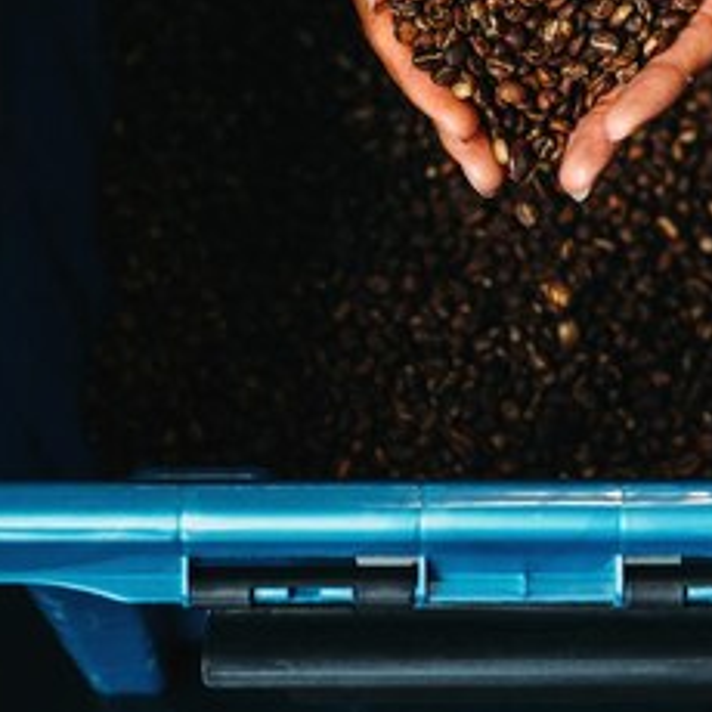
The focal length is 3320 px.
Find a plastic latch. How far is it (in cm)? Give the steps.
Location: (308, 583)
Edge pixels: (190, 586), (419, 580)
Apparent span = sqrt((419 - 190)^2 + (586 - 580)^2) = 229 px
Actual span: about 7.3 cm
Depth = focal length * actual span / apparent span = 3320 * 7.3 / 229 = 105.8 cm
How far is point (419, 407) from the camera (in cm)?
121.2
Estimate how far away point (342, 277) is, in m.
1.242
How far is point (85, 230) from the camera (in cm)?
124.3
